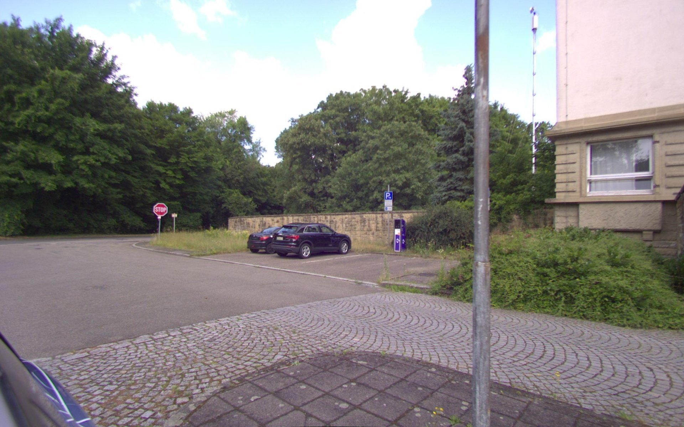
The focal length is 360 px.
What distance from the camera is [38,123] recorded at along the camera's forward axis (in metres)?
30.5

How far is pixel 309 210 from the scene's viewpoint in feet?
149

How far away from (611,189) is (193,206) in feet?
156

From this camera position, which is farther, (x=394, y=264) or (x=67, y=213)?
(x=67, y=213)

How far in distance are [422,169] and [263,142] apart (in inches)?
1588

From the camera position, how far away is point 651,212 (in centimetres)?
1121

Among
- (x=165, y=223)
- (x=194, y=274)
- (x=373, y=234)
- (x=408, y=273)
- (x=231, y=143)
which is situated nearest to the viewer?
(x=194, y=274)

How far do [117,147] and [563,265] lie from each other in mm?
40178

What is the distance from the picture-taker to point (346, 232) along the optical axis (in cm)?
2413

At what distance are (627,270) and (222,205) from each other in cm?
6364

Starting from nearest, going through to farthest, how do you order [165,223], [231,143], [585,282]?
[585,282]
[165,223]
[231,143]

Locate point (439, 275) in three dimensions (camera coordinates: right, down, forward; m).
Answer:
(3.06, 1.83, 10.61)

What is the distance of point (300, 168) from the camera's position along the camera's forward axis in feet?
154

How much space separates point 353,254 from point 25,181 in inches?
1105

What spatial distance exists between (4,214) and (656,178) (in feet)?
136

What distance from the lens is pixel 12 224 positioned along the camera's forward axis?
1163 inches

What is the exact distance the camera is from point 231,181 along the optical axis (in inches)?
2541

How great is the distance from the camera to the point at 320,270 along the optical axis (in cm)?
1245

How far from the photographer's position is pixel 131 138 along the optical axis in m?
38.0

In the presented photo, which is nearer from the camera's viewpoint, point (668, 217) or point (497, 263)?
point (497, 263)

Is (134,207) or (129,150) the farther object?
(134,207)

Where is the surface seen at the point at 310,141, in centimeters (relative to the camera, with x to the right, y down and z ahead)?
(-316, -841, 4365)

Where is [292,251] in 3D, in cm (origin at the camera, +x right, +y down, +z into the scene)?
(-196, 169, 1568)
